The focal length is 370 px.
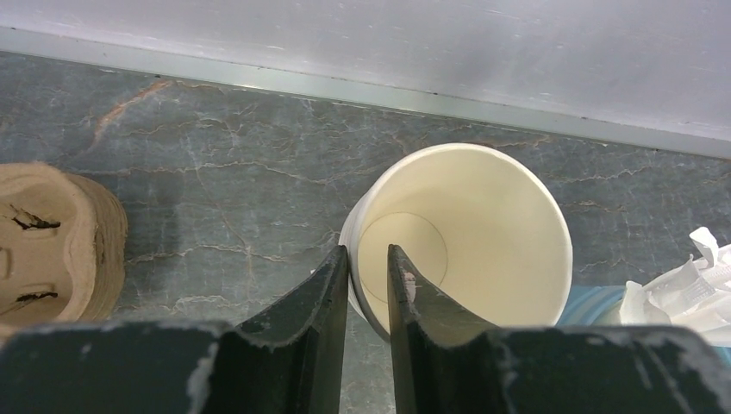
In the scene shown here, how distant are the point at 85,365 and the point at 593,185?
410mm

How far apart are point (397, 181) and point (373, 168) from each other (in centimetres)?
16.0

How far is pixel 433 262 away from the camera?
21.7 cm

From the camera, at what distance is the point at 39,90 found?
29.6 cm

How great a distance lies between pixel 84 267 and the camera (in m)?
0.209

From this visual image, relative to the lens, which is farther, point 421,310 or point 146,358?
point 421,310

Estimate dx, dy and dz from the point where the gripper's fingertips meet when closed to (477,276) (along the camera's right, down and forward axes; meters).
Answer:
(0.058, 0.017, 0.047)

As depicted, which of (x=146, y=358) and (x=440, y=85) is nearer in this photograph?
(x=146, y=358)

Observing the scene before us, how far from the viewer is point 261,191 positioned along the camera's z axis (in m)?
0.310

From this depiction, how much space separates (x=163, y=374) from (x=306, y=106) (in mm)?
318

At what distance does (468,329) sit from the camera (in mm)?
72

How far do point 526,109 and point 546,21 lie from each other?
121 millimetres

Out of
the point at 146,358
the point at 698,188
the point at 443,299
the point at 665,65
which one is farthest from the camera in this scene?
the point at 698,188

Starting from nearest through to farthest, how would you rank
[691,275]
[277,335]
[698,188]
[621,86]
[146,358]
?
[146,358] < [277,335] < [691,275] < [621,86] < [698,188]

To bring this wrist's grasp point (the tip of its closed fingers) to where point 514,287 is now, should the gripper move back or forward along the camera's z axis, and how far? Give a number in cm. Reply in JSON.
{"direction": "forward", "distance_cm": 2.7}

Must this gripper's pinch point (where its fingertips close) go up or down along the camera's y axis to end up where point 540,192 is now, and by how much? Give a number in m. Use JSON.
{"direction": "up", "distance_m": 0.025}

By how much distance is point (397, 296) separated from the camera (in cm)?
10.4

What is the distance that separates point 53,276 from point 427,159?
256 millimetres

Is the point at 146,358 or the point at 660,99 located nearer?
the point at 146,358

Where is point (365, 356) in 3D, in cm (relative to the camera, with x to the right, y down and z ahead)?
(-0.5, 12.0, 30.2)

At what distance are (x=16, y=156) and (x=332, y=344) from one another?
332 mm

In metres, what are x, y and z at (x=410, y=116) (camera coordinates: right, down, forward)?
(0.036, -0.085, 0.343)

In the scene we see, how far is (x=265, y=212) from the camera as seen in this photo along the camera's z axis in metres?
0.308

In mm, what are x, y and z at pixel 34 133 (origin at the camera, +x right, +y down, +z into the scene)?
(-265, -59, 289)

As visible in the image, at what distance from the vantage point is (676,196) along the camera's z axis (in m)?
0.375

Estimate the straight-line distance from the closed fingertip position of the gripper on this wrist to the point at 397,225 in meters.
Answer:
0.067

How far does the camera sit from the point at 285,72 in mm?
332
